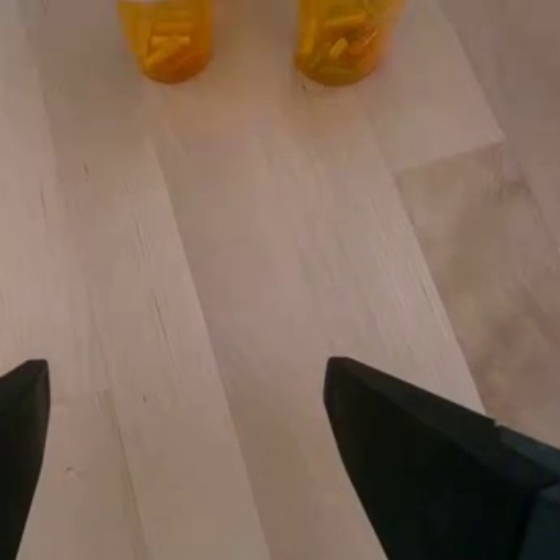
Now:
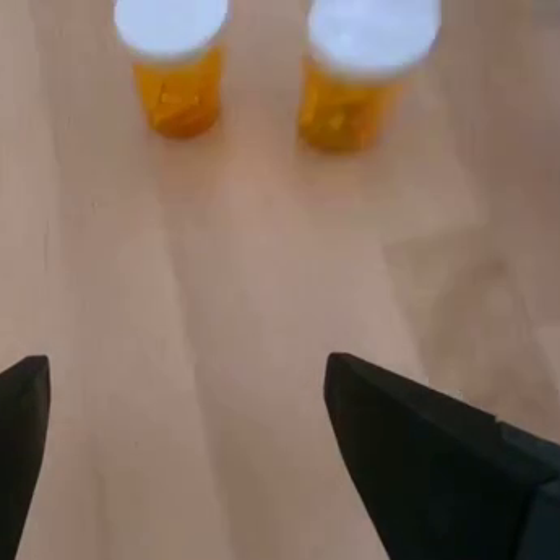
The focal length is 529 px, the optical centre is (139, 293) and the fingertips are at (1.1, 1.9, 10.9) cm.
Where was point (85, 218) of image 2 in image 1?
[83, 178]
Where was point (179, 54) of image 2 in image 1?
out of view
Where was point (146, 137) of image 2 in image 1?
[140, 83]
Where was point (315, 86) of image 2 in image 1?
[312, 10]
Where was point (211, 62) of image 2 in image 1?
out of view
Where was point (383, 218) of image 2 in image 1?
[392, 146]
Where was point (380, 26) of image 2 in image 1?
out of view
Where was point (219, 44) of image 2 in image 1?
out of view
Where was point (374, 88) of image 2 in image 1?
[373, 6]
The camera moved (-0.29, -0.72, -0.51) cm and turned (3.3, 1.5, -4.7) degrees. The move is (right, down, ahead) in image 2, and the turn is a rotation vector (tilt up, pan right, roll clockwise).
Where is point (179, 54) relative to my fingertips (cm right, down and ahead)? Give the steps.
In image 1: out of view, so can't triangulate
Estimated depth: about 19.9 cm
Right of the camera = (x - centre x) * depth / focal length = (179 - 139) * 19.9 / 529 = 1.5 cm
Down from the camera = (y - centre y) * depth / focal length = (54 - 293) * 19.9 / 529 = -9.0 cm
Offset = (right, down, depth) - fingertips = (1.5, -9.0, 19.9) - (1.1, 1.9, 10.9) = (0.4, -10.9, 9.0) cm
Would closing now pinch that exact spot? no
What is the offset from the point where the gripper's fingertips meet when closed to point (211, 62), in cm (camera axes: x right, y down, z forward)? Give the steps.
In image 1: out of view, so can't triangulate
Estimated depth: about 21.5 cm
Right of the camera = (x - centre x) * depth / focal length = (211 - 139) * 21.5 / 529 = 2.9 cm
Down from the camera = (y - centre y) * depth / focal length = (62 - 293) * 21.5 / 529 = -9.4 cm
Offset = (right, down, depth) - fingertips = (2.9, -9.4, 21.5) - (1.1, 1.9, 10.9) = (1.8, -11.3, 10.6) cm
Would closing now pinch that exact spot? no
